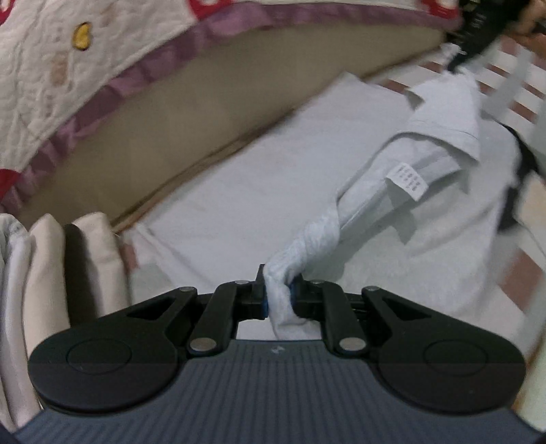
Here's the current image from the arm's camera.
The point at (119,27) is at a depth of 228 mm.
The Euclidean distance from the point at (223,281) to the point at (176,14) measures 366 mm.
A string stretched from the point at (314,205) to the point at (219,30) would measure 265 mm.
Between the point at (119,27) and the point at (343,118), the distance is 392 mm.
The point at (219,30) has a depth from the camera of 265 mm.
